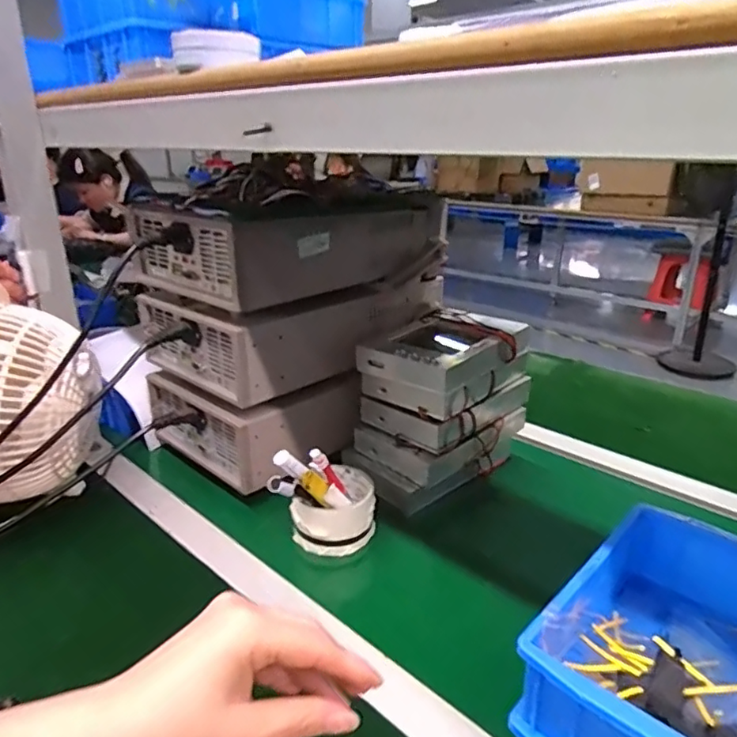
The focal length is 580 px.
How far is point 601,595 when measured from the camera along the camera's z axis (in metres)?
0.433

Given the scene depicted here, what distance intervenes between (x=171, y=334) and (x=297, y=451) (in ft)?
0.652

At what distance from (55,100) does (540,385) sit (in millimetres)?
843

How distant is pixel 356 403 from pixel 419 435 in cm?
10.1

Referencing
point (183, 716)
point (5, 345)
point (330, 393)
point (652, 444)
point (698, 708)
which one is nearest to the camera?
point (183, 716)

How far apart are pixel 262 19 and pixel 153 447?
1.873 feet

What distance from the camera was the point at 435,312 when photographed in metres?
0.798

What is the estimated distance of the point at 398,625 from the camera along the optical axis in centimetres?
60.1

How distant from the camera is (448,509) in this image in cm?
67.8

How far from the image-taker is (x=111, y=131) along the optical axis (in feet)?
1.879

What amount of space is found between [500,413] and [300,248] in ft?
1.053

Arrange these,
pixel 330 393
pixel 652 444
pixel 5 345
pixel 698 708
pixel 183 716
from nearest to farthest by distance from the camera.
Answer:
1. pixel 183 716
2. pixel 698 708
3. pixel 5 345
4. pixel 330 393
5. pixel 652 444

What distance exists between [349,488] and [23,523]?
1.129 feet

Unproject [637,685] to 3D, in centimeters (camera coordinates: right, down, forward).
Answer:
(16.6, 19.5, 35.7)

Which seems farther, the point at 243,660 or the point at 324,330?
the point at 324,330

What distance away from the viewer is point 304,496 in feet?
1.867

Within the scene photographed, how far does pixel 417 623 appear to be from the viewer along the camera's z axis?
1.969 ft

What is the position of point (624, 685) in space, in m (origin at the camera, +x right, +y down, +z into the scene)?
(0.158, 0.196, 0.357)

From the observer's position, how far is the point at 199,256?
617mm

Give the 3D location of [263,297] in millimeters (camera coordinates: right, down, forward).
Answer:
(-111, -75, 610)

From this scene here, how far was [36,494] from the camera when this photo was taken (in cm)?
62.3

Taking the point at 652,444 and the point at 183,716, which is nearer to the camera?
the point at 183,716

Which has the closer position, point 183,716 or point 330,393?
point 183,716
